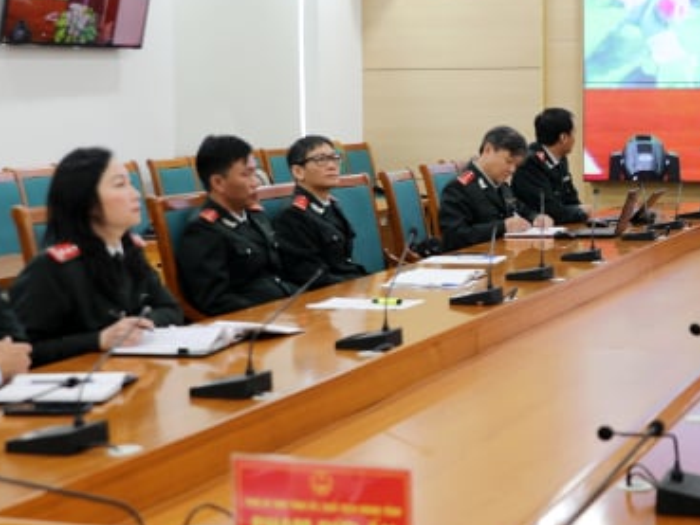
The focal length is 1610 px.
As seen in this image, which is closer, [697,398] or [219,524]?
[219,524]

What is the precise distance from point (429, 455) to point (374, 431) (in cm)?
27

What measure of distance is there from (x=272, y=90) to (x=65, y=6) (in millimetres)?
2267

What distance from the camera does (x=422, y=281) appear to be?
15.4 feet

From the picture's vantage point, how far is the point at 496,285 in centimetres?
462

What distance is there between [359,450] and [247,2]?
6.34 m

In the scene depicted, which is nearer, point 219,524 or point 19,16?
point 219,524

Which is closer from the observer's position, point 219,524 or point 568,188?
point 219,524

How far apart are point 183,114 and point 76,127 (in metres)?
1.05

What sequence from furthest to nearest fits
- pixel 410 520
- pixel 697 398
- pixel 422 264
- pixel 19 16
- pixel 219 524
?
pixel 19 16 → pixel 422 264 → pixel 697 398 → pixel 219 524 → pixel 410 520

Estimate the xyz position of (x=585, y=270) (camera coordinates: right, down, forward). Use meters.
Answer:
(0.73, 0.02, 4.99)

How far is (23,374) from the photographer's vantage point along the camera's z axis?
3.12 metres

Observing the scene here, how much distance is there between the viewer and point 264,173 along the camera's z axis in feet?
24.6

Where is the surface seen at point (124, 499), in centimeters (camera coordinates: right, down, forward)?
(-33, 35, 237)

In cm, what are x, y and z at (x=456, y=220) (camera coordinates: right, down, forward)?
(45, -18, 687)

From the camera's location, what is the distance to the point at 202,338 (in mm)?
3469

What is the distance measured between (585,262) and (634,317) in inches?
37.0

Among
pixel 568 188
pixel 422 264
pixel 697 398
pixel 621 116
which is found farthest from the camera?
pixel 621 116

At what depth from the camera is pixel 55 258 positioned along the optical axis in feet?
12.7

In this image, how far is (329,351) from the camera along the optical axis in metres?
3.36

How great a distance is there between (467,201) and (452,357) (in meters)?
3.37

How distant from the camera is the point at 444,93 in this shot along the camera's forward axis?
10.1 m

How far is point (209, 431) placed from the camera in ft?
8.53
